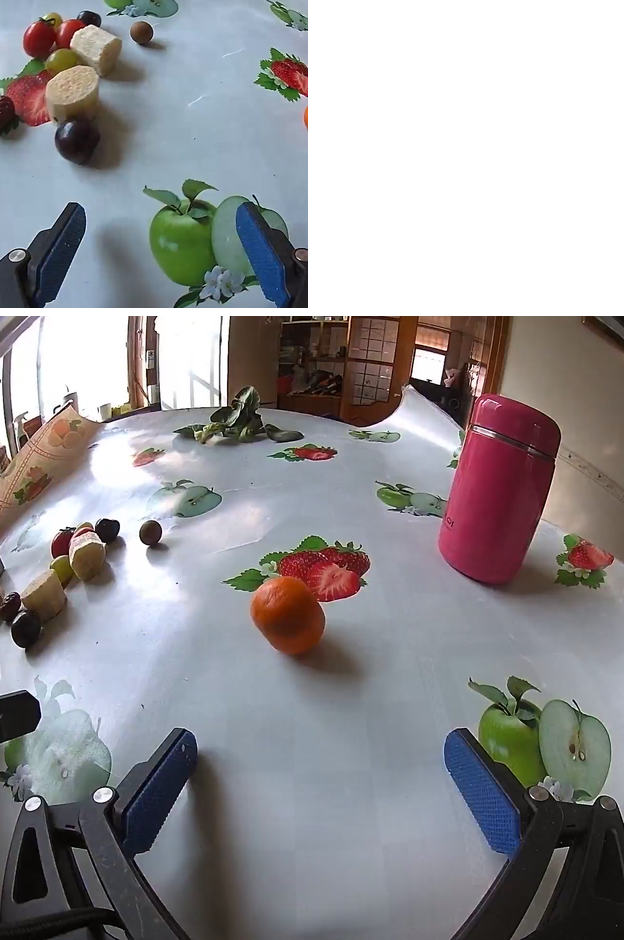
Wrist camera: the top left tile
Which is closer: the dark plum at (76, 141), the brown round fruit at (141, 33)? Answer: The dark plum.
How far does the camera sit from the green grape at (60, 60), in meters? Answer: ~0.17 m.
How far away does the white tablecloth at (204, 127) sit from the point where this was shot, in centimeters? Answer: ~18 cm.
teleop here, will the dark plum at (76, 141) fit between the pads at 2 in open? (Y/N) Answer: Y.
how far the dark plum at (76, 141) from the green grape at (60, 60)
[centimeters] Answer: ~8 cm.
